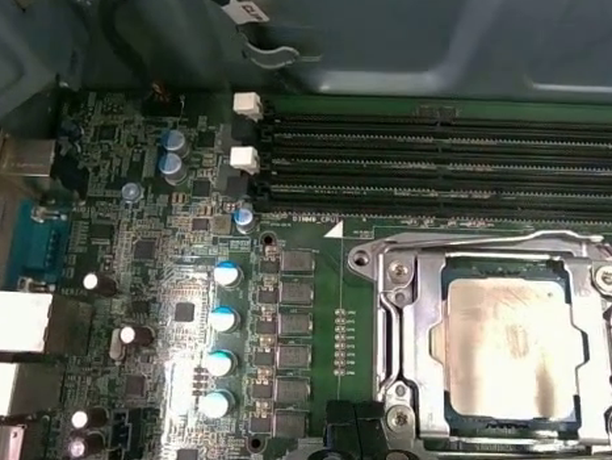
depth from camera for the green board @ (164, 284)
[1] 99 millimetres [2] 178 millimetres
2

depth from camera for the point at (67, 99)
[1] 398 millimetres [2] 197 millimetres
2

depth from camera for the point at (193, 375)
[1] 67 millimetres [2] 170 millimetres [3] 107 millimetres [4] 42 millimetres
2

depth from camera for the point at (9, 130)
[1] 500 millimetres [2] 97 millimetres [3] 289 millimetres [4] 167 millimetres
4

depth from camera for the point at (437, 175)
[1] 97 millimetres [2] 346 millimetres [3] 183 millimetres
3

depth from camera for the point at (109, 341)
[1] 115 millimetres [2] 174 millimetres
2

